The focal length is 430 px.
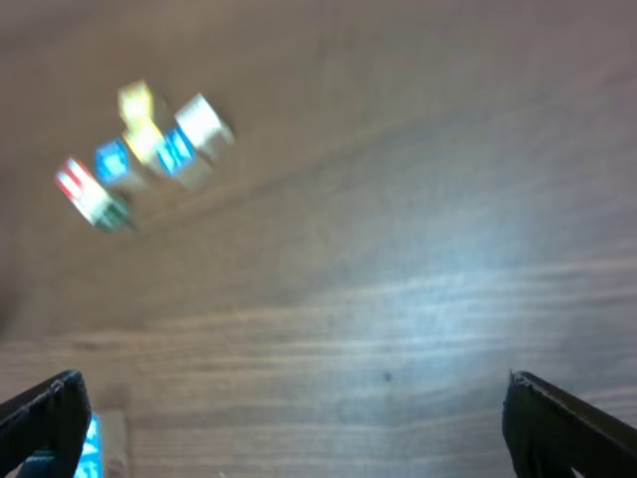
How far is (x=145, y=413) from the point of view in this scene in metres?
0.34

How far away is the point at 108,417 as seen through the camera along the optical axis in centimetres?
34.5

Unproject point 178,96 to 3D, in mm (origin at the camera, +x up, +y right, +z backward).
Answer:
(140, -138, -414)

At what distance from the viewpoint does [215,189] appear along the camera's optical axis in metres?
0.37

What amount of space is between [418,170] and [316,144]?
0.09 metres

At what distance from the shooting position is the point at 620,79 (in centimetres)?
29.8

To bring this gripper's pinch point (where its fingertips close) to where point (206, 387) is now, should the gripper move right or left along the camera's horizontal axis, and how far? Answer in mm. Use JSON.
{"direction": "left", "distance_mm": 81}

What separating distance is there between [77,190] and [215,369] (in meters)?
0.21

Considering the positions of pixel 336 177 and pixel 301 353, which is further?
pixel 336 177

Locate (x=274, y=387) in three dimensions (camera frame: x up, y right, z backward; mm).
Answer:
(-108, -33, -313)

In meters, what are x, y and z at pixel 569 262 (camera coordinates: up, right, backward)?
(-0.015, 0.158, -0.279)

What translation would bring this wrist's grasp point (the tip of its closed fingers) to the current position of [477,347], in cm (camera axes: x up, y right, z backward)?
(-3.5, 10.7, -18.7)

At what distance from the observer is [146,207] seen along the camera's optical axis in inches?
15.34

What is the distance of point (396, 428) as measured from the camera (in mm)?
283

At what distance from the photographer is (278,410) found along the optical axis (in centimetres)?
30.7

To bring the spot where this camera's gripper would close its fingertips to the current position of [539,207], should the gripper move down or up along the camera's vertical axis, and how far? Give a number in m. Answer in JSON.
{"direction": "up", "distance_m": 0.055}

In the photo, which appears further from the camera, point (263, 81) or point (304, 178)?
point (263, 81)

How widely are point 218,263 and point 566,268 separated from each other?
0.25 meters

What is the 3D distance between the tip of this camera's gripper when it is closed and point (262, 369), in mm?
235

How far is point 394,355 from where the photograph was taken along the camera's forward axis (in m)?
0.29

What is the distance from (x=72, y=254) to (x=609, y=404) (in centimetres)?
43.8

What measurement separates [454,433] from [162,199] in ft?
0.98

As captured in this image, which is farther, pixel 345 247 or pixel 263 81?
pixel 263 81

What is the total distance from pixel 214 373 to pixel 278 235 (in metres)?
0.12

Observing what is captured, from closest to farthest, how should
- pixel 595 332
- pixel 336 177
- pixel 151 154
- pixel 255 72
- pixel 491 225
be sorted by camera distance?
pixel 595 332
pixel 491 225
pixel 336 177
pixel 151 154
pixel 255 72

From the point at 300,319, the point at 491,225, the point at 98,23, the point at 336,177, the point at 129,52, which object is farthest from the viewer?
the point at 98,23

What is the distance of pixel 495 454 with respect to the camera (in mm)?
264
